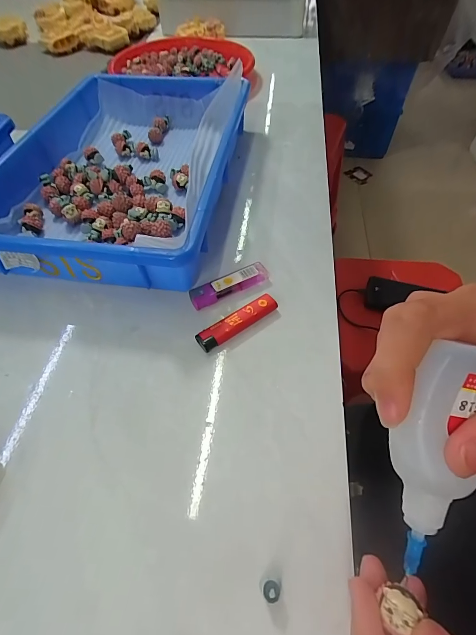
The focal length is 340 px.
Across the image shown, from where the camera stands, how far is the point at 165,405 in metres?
0.264

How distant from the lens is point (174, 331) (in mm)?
306

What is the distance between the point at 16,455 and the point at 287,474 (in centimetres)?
19.1

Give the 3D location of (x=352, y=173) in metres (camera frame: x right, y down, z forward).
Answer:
(0.630, -0.796, 1.853)

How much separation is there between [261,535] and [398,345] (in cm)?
16.0

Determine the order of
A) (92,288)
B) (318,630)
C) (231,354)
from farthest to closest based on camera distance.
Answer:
(92,288)
(231,354)
(318,630)

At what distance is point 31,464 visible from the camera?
234 mm

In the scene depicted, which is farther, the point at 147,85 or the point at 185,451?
the point at 147,85

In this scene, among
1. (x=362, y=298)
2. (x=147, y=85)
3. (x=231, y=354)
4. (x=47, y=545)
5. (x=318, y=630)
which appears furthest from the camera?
(x=362, y=298)

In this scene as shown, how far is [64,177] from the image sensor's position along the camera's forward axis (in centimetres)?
41.7

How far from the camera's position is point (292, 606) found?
0.189 m

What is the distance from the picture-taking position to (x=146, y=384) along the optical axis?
27.3cm

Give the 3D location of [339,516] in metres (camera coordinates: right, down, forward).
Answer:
(0.065, 0.127, 0.214)

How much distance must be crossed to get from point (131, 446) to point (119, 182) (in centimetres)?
31.5

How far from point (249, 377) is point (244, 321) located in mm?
50

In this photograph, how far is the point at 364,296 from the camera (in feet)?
2.275

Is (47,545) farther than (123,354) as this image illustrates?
No

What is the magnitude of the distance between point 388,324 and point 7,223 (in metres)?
0.399

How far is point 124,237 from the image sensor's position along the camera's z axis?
33.7 cm

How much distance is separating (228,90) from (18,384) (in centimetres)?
45.7

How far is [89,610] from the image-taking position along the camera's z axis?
18.8 cm

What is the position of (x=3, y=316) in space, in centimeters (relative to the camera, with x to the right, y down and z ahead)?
(-21.7, -0.1, 31.1)
